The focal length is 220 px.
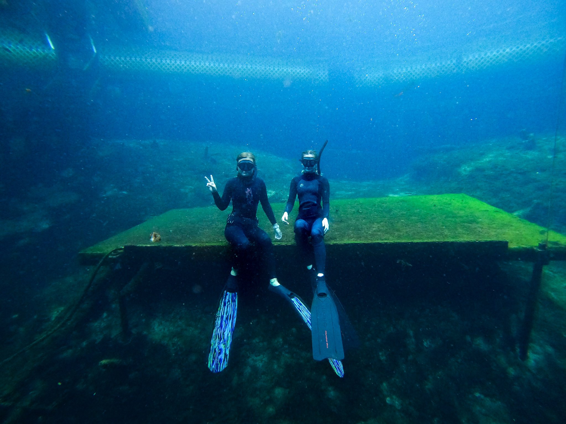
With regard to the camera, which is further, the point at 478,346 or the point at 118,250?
the point at 118,250

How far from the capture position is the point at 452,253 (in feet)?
12.2

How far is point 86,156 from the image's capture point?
12320mm

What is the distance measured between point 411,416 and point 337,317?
1.45 meters

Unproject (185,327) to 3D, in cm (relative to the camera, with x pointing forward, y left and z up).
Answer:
(422, 189, -224)

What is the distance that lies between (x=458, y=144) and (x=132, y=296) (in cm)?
2813

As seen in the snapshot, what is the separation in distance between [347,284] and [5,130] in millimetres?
15559

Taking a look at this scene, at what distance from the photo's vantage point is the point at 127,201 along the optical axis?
1048 cm

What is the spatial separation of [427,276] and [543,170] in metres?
12.5

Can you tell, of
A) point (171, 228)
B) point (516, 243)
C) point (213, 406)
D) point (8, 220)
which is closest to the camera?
point (213, 406)

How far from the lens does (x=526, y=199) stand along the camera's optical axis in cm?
933

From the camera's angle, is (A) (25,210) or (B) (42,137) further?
(B) (42,137)

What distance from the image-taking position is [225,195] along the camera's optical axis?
169 inches

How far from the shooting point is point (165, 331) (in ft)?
13.7

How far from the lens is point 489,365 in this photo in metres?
3.33

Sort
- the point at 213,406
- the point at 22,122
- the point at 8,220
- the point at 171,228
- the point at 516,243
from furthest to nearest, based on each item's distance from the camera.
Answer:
the point at 22,122 → the point at 8,220 → the point at 171,228 → the point at 516,243 → the point at 213,406

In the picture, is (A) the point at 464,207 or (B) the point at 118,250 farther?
(A) the point at 464,207

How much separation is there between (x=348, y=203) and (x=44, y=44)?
19706mm

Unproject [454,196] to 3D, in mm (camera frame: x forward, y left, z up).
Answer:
(6840, -5375, 490)

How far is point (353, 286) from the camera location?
4.60 m

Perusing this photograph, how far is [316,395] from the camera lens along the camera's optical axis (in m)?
3.07

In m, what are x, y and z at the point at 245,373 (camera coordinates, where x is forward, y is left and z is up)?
(3.43, 0.59, -2.55)

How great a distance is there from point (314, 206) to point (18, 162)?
13631mm
